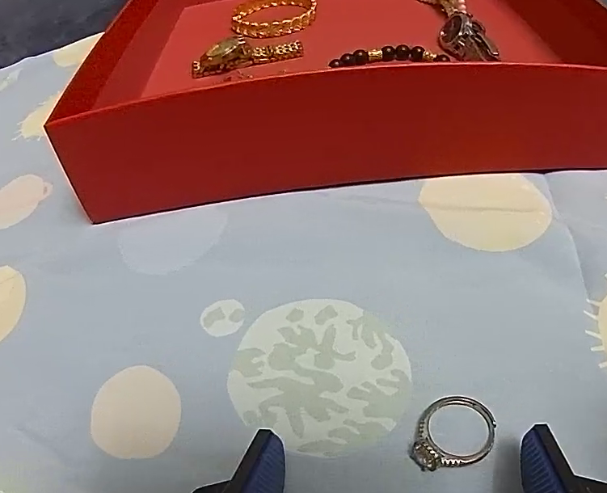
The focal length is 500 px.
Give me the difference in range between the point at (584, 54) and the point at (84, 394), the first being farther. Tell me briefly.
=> It's 8.1 centimetres deeper.
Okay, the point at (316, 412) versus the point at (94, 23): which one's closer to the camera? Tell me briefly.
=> Closer: the point at (316, 412)
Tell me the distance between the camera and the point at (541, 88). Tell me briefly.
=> It's 15.4 centimetres away.
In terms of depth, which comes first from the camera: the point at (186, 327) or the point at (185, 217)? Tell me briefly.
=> The closer one is the point at (186, 327).
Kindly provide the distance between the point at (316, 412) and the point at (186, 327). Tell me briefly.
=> Somewhere around 5.1 centimetres.
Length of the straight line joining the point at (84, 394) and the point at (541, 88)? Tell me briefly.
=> They're about 18.0 centimetres apart.
